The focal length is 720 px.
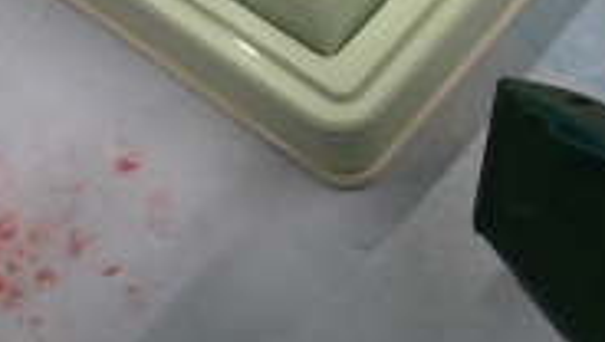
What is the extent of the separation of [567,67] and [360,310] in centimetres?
5.5

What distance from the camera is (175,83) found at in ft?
0.458

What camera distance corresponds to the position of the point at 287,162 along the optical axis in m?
0.129

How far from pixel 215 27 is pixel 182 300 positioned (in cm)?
4.7

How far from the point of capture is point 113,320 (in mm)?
121

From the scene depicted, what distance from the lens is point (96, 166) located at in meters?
0.134

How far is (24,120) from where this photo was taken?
14.1cm

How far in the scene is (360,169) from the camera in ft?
0.395

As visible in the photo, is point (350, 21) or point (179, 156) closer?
point (350, 21)

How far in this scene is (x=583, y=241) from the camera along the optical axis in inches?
3.48

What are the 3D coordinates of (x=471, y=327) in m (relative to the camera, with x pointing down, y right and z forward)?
(0.024, 0.025, 0.114)

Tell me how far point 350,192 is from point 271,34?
3.1 centimetres

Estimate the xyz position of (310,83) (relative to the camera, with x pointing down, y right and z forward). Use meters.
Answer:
(-0.013, 0.001, 0.111)

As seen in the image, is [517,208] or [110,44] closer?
[517,208]

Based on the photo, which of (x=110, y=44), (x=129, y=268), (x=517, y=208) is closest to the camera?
(x=517, y=208)

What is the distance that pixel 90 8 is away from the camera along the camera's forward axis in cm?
14.5

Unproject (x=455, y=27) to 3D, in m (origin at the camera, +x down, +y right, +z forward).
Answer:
(-0.022, 0.023, 0.115)

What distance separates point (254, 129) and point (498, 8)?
0.046m

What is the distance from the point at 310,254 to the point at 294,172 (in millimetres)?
16

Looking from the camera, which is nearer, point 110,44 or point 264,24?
point 264,24

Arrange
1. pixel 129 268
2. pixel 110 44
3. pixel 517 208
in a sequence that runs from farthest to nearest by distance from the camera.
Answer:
pixel 110 44, pixel 129 268, pixel 517 208

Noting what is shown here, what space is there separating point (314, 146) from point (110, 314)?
46 millimetres

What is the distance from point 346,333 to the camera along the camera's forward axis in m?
0.116
